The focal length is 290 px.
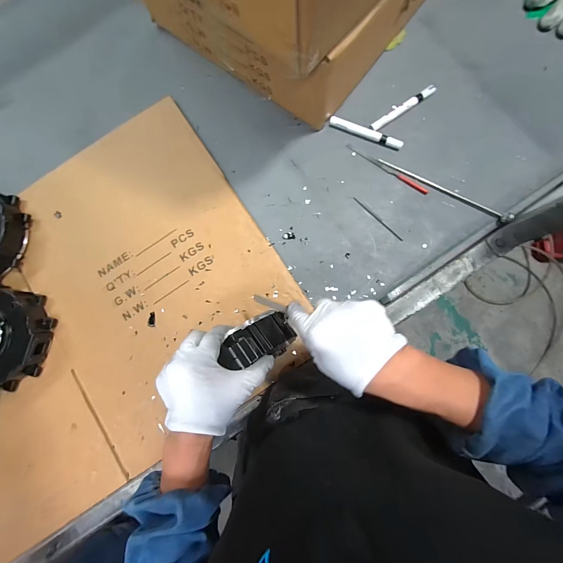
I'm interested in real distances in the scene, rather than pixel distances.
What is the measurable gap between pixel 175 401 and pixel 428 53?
74.9 cm

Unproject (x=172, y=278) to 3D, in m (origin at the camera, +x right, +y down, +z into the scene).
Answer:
(-0.206, -0.006, 0.539)

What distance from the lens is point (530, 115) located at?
54.1 centimetres

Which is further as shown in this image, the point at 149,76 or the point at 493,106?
the point at 149,76

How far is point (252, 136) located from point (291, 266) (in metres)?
0.276

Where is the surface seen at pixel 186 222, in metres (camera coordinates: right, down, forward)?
(-0.181, -0.114, 0.548)

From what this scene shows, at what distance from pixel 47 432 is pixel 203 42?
0.786 m

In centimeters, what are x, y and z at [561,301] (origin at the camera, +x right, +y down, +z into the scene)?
(117.9, 8.3, 120.6)

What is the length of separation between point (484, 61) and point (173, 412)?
0.806 meters

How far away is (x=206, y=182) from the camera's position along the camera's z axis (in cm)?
55.2

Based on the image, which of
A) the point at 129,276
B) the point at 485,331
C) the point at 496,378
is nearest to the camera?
the point at 496,378

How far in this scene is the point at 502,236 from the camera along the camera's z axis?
1.684 ft

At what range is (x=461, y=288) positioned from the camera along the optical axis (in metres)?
1.230

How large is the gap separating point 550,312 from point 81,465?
5.639 ft

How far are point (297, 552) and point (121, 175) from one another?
0.623 metres

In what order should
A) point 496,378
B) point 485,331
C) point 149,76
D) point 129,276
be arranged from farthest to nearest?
point 485,331 → point 149,76 → point 129,276 → point 496,378

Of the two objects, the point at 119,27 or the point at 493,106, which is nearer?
the point at 493,106

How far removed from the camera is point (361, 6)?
0.402 m

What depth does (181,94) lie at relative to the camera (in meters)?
0.598

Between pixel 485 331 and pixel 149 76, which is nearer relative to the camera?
pixel 149 76

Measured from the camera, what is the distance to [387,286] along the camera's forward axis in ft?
1.698

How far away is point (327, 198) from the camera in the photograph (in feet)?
1.782

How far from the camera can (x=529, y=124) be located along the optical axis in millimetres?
538
